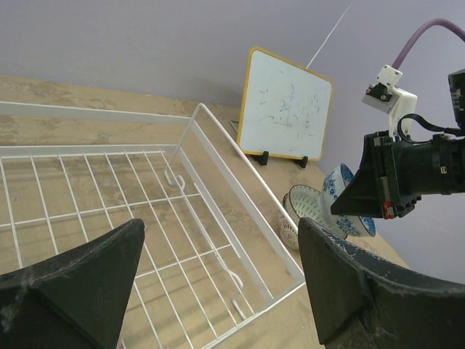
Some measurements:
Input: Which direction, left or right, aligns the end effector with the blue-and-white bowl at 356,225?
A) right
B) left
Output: A) right
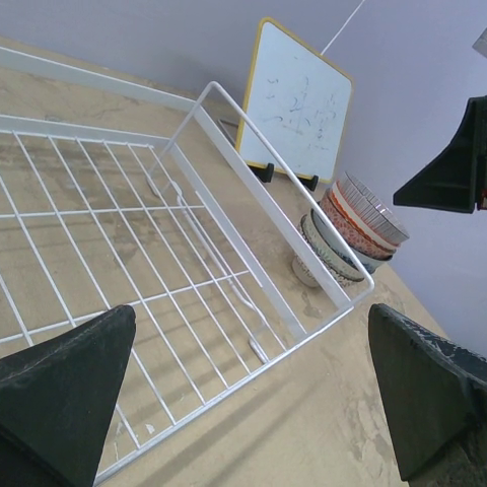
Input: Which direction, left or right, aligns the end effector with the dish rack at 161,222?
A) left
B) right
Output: A) left
